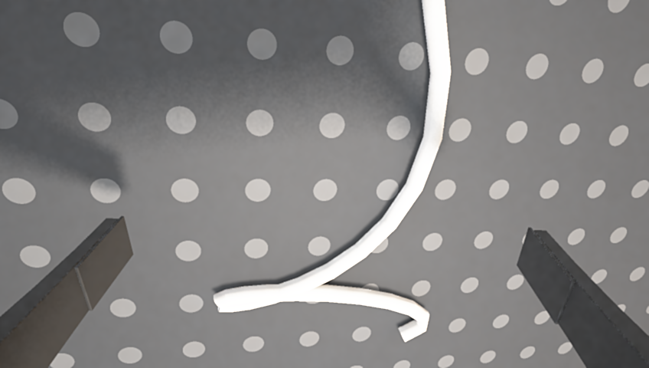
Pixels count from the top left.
Give the fingertip-relative position of the spot at pixel <647, 38>, gripper frame. Reply in plain English. In the end effector's own frame, reaching the spot at pixel <647, 38> takes a move of 119 millimeters right, 45 millimeters up and 67 millimeters forward.
Give me the fingertip distance to the spot at pixel <456, 135>. Reply in plain English. Measured from the fingertips, the spot at pixel <456, 135> is 71 millimeters away.
How far off is the spot at pixel <517, 291> from the hand's fingertips? Reply in plain English. From the fingertips, the distance to the spot at pixel <517, 291> comes to 129 millimeters.
